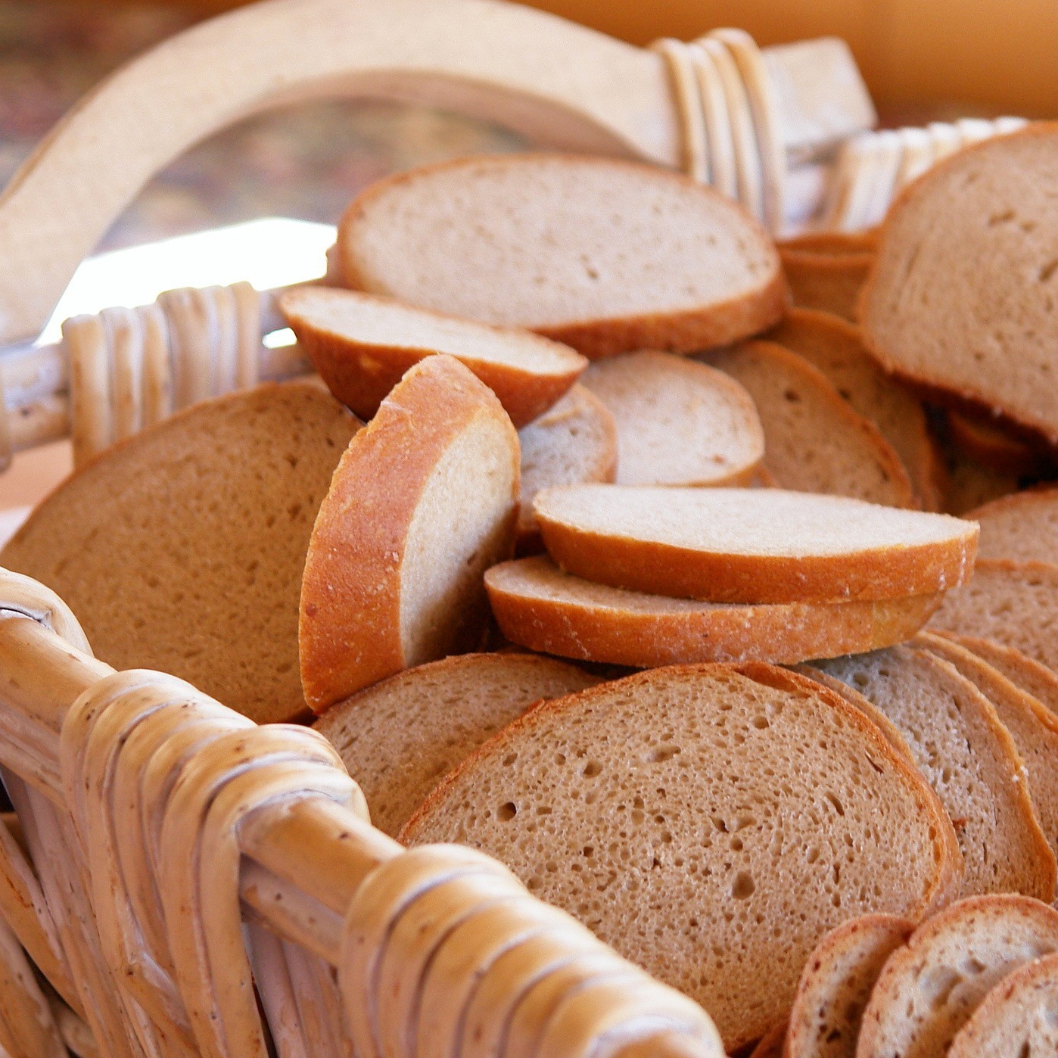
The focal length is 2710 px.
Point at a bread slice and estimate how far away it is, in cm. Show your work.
Position in the image: (703, 823)
Edges: (437, 790), (951, 861)
Size in pixels = √((951 - 437)² + (861 - 790)²) = 519 px
Real size ≈ 10.5 cm
Distance = focal length · real size / size in pixels = 2710 · 10.5 / 519 = 54.8 cm
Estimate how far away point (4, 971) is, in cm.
55.0
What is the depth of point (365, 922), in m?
0.424
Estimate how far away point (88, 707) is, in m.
0.467
